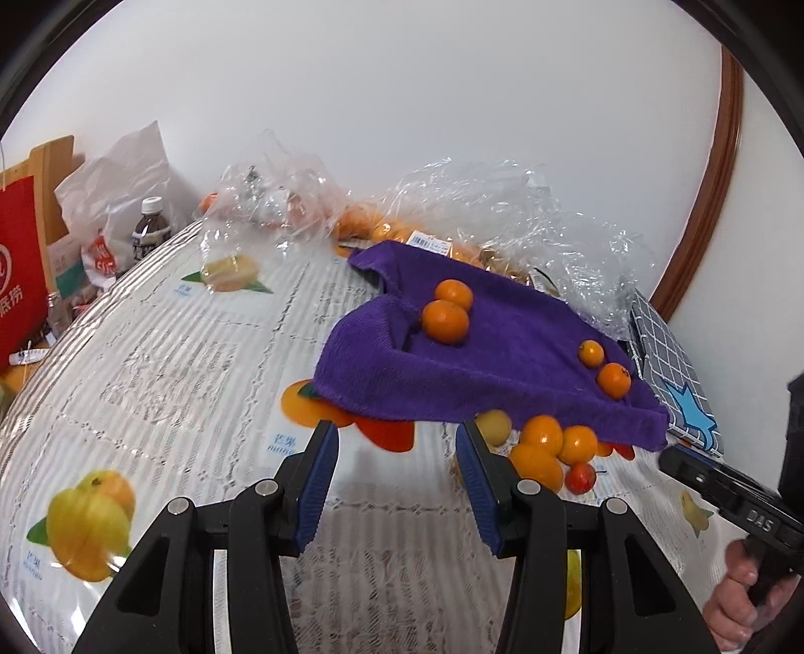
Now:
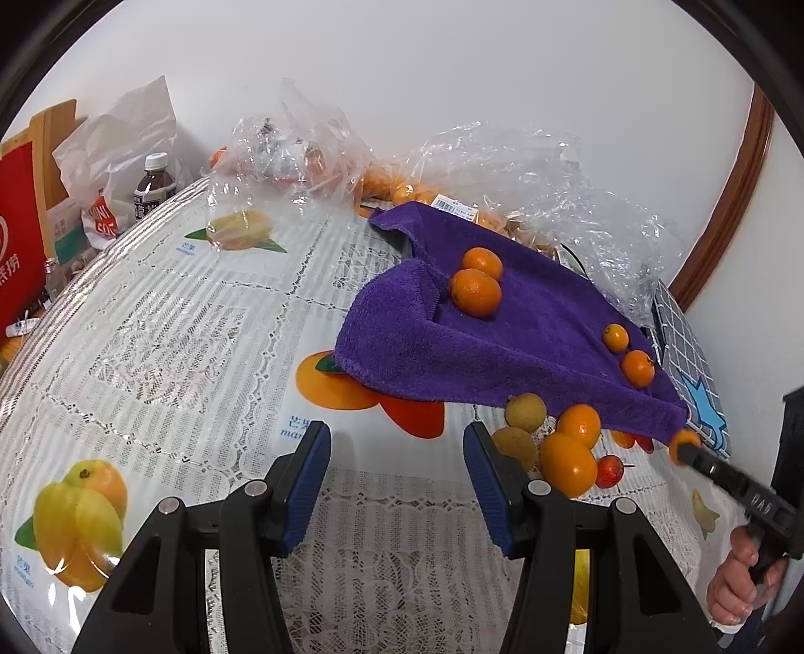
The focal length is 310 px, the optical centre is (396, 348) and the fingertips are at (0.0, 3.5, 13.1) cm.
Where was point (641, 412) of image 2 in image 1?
[617, 421]
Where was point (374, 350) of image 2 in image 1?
[348, 377]
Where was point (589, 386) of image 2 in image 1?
[552, 400]
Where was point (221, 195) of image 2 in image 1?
[212, 241]
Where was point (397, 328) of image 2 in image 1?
[368, 358]
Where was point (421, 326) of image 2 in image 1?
[389, 355]
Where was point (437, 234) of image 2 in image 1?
[410, 270]
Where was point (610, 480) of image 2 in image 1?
[582, 486]
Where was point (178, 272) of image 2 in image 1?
[177, 312]
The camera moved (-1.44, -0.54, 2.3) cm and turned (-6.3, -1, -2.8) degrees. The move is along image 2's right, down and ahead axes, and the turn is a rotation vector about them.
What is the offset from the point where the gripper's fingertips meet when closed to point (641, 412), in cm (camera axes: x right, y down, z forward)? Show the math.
Same point in image 1: (617, 421)
Lens distortion: too large to triangulate
Estimated depth ~ 20.4 cm
Right of the camera ~ 21.5 cm
Down from the camera ~ 5.6 cm
From the fingertips = (right, down, depth) - fingertips = (21.5, 5.6, 20.4) - (0.0, 3.5, 13.1) = (21.5, 2.1, 7.3) cm
Between the fingers? no
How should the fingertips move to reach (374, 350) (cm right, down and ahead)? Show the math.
Same point in image 1: (348, 377)
Lens distortion: small
Corrected for the turn = (348, 377) rotated by (6.3, 1, 2.8) degrees = (353, 341)
Disparity in x = 353 - 374 = -21 px
Pixels from centre = 353 - 396 = -43 px
Depth = (focal length * move right - pixels from centre * move ahead) / disparity = (310 * (-1.44) - (-43) * 2.3) / (-21) = (-446.4 - (-98.9)) / (-21) = -347.5 / (-21) = 16.5 cm
Right of the camera = (x - centre x) * depth / focal length = (374 - 396) * 16.5 / 310 = -1.2 cm
Down from the camera = (y - centre y) * depth / focal length = (350 - 348) * 16.5 / 310 = 0.1 cm
From the fingertips = (right, down, depth) - fingertips = (-1.2, 0.1, 16.5) - (0.0, 3.5, 13.1) = (-1.2, -3.4, 3.4) cm
Between the fingers? no
